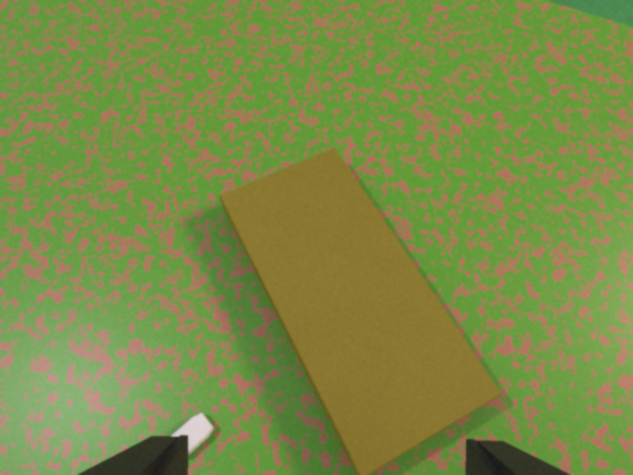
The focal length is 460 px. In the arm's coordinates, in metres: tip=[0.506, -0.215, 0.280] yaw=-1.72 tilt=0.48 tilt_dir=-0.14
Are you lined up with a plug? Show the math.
Plug: at (195, 430)
Where the gripper would land: (319, 473)
Error right in the image ≈ -0.079 m
Error up in the image ≈ 0.022 m
Image right, in the arm's axes = (cos(yaw), sin(yaw)) = (cos(-1.72), sin(-1.72)) = (-0.149, -0.989)
Image up, in the arm's axes = (-sin(yaw), cos(yaw)) = (0.989, -0.149)
Move = error right × image right + error up × image up = -0.079 × (-0.149, -0.989) + 0.022 × (0.989, -0.149) = (0.034, 0.075) m
Target = tip + move = (0.506, -0.215) + (0.034, 0.075) = (0.540, -0.140) m
Distance to move = √(0.034² + 0.075²) = 0.082 m
Lined up (within 0.02 m)? 0.082 ≥ 0.02, so no
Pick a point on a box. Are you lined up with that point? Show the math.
Box: at (355, 311)
Where the gripper would land: (319, 473)
Error right in the image ≈ 0.024 m
Error up in the image ≈ 0.099 m
Image right, in the arm's axes = (cos(yaw), sin(yaw)) = (cos(-1.72), sin(-1.72)) = (-0.149, -0.989)
Image up, in the arm's axes = (-sin(yaw), cos(yaw)) = (0.989, -0.149)
Move = error right × image right + error up × image up = 0.024 × (-0.149, -0.989) + 0.099 × (0.989, -0.149) = (0.094, -0.038) m
Target = tip + move = (0.506, -0.215) + (0.094, -0.038) = (0.600, -0.253) m
Distance to move = √(0.094² + (-0.038)²) = 0.101 m
Lined up (within 0.02 m)? 0.101 ≥ 0.02, so no
